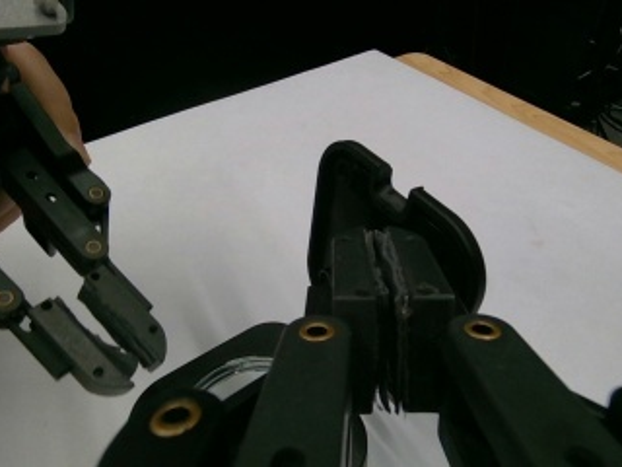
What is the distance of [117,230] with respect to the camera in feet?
1.17

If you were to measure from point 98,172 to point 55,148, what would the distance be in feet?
0.91

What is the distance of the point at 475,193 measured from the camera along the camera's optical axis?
1.122 ft

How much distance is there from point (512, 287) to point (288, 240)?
0.539 feet

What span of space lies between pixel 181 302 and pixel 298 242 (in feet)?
0.31

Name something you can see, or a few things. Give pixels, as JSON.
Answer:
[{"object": "raised lid", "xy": [346, 185]}]

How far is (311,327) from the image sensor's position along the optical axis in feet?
0.24

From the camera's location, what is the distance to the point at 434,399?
0.08 metres

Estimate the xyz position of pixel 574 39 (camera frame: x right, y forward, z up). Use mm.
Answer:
(820, 1253, 602)

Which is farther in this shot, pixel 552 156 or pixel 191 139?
pixel 191 139

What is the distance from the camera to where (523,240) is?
0.990 ft

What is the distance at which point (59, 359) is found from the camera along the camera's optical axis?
0.466ft

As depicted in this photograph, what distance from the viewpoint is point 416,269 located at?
3.31 inches

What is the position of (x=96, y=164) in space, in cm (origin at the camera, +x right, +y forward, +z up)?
(-20.9, 42.6, 6.8)

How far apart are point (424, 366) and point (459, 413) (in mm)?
13

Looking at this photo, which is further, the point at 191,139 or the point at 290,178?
the point at 191,139

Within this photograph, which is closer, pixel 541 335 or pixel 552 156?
pixel 541 335

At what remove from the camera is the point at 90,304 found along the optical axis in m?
0.16
